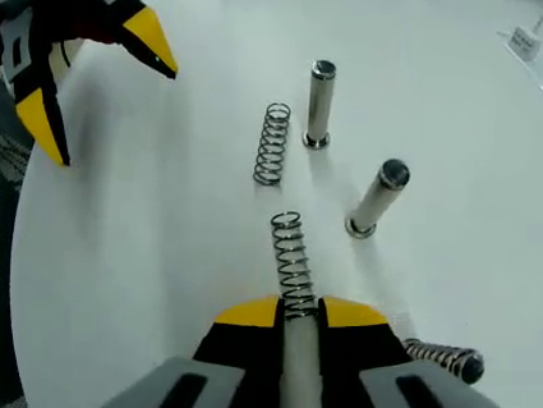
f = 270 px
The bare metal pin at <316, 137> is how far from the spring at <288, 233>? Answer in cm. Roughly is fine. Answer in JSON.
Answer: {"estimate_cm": 6}
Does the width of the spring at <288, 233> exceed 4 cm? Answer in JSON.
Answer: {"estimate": false}
